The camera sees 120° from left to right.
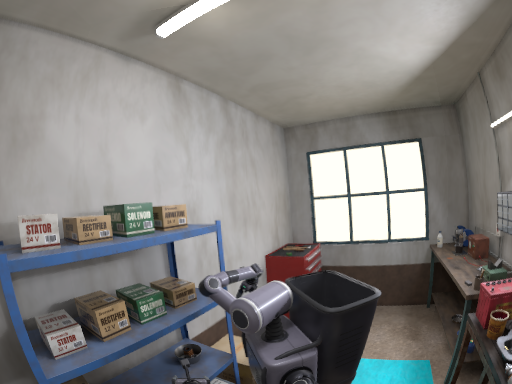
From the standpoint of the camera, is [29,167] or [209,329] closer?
[29,167]

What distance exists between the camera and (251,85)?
2.00 metres

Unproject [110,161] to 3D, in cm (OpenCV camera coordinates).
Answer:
(-81.2, -17.0, 119.3)

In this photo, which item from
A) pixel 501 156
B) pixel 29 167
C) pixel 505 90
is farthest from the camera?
pixel 501 156

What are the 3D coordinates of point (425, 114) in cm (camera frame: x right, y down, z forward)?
(216.3, -98.9, 249.2)

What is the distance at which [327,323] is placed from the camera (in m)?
0.66

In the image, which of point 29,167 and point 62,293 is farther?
point 62,293

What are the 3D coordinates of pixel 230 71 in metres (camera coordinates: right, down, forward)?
(-0.195, -0.923, 1.711)

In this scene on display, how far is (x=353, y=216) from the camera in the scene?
307.6 cm

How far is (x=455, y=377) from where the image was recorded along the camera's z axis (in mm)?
816

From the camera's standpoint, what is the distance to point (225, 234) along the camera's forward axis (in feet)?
6.83

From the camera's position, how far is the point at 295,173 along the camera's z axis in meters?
3.41

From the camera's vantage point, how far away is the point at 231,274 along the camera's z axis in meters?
1.09

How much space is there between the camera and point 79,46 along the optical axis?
960 millimetres

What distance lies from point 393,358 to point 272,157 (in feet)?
8.74

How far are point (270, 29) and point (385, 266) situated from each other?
296.9cm

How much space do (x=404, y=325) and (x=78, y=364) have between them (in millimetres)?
3003

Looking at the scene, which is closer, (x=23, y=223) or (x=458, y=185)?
(x=23, y=223)

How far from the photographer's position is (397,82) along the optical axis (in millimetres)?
1894

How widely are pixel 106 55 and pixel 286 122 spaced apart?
244.8 centimetres

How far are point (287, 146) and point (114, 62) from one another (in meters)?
2.63

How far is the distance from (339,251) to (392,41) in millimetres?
2607

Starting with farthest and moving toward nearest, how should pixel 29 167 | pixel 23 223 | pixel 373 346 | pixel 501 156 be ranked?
pixel 373 346 > pixel 501 156 > pixel 29 167 > pixel 23 223
